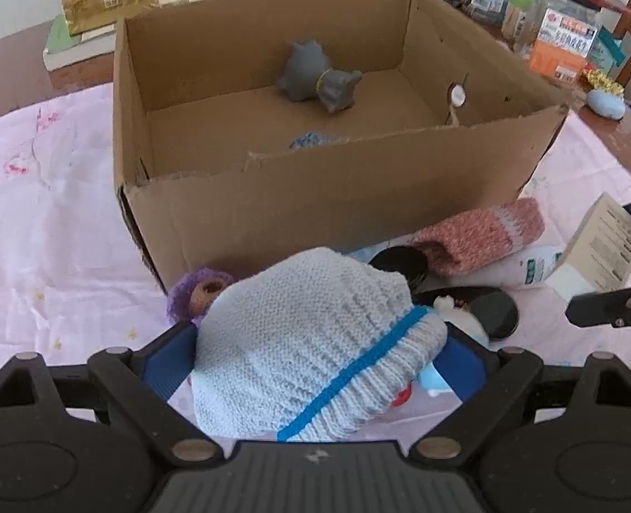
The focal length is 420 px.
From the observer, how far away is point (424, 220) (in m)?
0.29

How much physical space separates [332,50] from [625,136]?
1.274ft

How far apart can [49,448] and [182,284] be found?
16.3 centimetres

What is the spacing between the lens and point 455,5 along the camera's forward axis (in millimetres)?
565

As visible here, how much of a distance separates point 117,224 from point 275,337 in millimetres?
219

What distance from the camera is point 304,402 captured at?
0.12 metres

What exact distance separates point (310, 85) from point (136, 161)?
0.634 feet

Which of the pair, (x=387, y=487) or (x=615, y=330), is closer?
(x=387, y=487)

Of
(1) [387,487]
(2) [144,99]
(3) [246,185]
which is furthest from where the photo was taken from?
(2) [144,99]

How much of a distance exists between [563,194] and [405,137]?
230 millimetres

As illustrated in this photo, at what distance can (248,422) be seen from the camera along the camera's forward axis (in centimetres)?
11.8

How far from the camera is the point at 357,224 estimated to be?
256 mm

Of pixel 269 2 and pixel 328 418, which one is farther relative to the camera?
pixel 269 2

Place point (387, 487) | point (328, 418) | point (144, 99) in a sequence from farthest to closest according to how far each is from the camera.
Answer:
point (144, 99) → point (328, 418) → point (387, 487)

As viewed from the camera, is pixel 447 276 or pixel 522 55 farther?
pixel 522 55

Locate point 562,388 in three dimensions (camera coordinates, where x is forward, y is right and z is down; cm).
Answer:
(8.2, 5.8, 3.2)

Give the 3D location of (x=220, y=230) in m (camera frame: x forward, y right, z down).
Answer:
(0.212, -0.049, -0.013)

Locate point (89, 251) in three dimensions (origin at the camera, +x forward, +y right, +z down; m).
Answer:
(0.270, -0.164, -0.001)

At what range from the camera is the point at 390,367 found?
11.4 cm

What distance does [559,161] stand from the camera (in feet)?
1.19

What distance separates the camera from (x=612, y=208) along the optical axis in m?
0.21

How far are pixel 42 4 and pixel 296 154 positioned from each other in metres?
1.34

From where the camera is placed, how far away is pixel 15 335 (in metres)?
0.23
